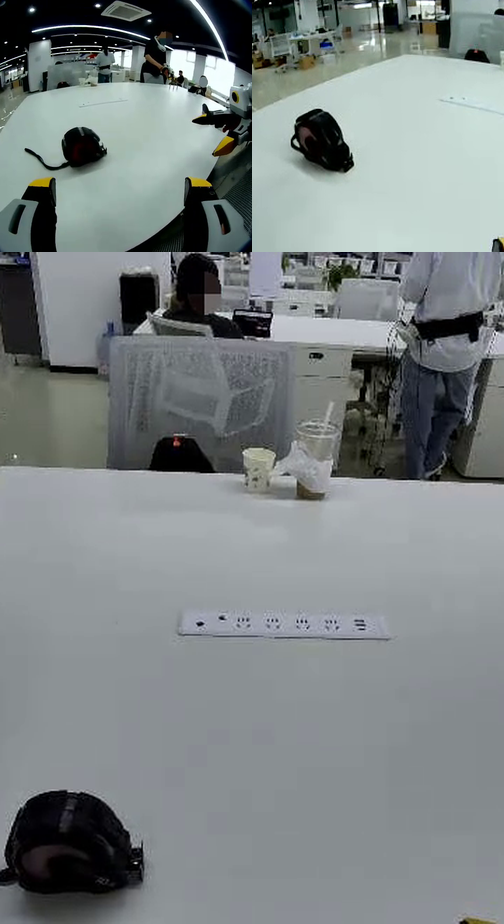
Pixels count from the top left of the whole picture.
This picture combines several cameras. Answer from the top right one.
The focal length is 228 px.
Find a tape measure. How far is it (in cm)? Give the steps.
Pixel: (322, 139)
Edges: (305, 114), (331, 170)
Size in the image = sqrt((331 - 305)^2 + (170 - 114)^2) = 62 px
Actual size ≈ 9.8 cm
Depth = focal length * actual size / size in the image = 228 * 9.8 / 62 = 36.0 cm
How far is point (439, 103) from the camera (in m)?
0.55
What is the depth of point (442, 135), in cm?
41.5
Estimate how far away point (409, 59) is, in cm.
106.5
